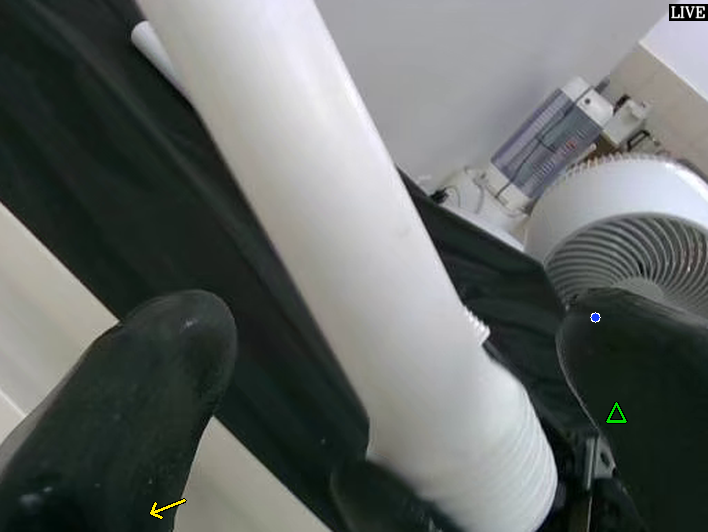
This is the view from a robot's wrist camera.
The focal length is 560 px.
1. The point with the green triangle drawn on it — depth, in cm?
8.8 cm
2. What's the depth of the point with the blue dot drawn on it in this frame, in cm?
9.1 cm
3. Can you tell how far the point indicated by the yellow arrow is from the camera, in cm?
6.5 cm
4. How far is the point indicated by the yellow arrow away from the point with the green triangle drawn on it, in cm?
6.9 cm
